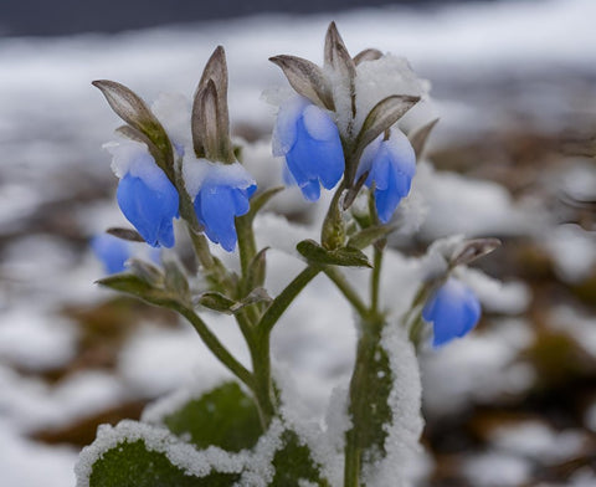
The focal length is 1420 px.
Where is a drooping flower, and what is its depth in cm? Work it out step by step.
Pixel: (144, 193)
Edge pixels: (122, 141), (168, 246)
Span in the image = √((168 - 122)² + (246 - 141)²) = 115 px
True span ≈ 2.3 cm
Distance = focal length × true span / span in the image = 1420 × 2.3 / 115 = 28.4 cm
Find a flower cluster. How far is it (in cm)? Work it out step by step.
Pixel: (179, 164)
Edge pixels: (214, 52), (214, 241)
Span in the image = 241 - 52 = 189 px
True span ≈ 3.8 cm
Distance = focal length × true span / span in the image = 1420 × 3.8 / 189 = 28.6 cm
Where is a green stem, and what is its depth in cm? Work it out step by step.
Pixel: (216, 345)
Edge pixels: (176, 303), (253, 388)
Span in the image = √((253 - 176)² + (388 - 303)²) = 115 px
True span ≈ 2.6 cm
Distance = focal length × true span / span in the image = 1420 × 2.6 / 115 = 32.1 cm
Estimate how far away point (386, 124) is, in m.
0.29
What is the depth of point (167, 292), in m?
0.32
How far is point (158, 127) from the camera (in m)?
0.29
